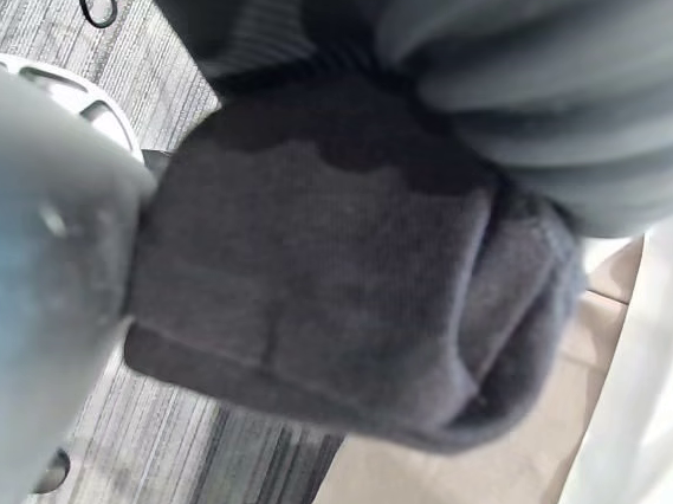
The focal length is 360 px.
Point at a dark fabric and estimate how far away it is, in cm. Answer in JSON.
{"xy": [343, 277], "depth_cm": 6.9}
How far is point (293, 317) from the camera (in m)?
0.070
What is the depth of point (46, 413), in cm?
8.2
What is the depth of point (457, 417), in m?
0.069
